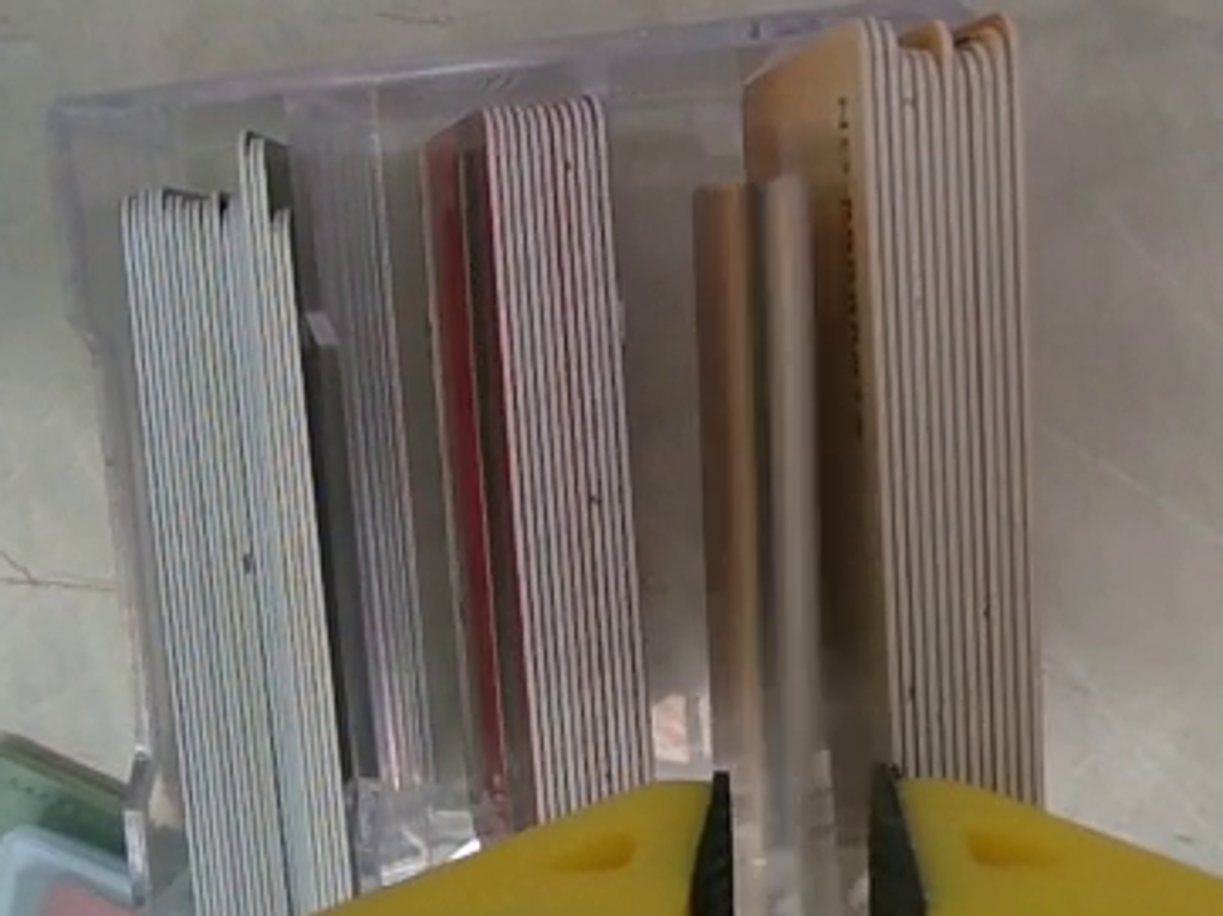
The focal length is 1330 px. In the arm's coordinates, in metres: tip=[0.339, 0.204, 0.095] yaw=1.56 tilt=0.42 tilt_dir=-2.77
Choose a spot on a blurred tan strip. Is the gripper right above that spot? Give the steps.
Blurred tan strip: pixel (788, 518)
Going straight down, the gripper lands at: (833, 755)
Gap right in the image ~ -0.003 m
Gap up in the image ~ 0.020 m
Image right, in the arm's axes = (cos(yaw), sin(yaw)) = (cos(1.56), sin(1.56)) = (0.011, 1.000)
Image up, in the arm's axes = (-sin(yaw), cos(yaw)) = (-1.000, 0.011)
Move = gap right * image right + gap up * image up = -0.003 * (0.011, 1.000) + 0.020 * (-1.000, 0.011) = (-0.020, -0.003) m
New position = tip + move = (0.339, 0.204) + (-0.020, -0.003) = (0.319, 0.201) m
Distance to move = sqrt((-0.020)**2 + (-0.003)**2) = 0.02022 m
Lined up (within 0.02 m)? 0.02022 >= 0.02, so no
